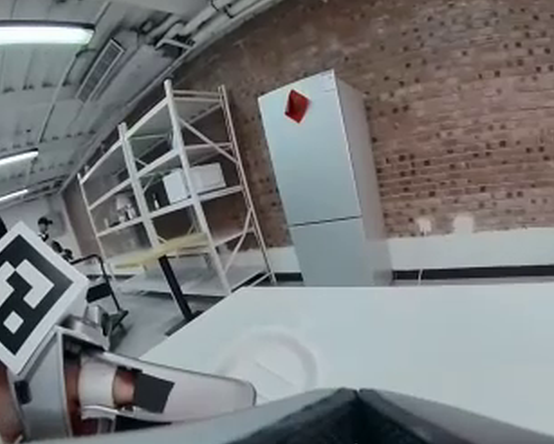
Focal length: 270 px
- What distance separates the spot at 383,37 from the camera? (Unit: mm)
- 1608mm
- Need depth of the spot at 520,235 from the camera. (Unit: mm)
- 1324mm
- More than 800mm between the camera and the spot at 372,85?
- yes
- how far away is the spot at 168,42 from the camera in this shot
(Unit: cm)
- 232.3cm
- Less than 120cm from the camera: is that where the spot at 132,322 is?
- no
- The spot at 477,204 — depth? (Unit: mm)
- 1483mm
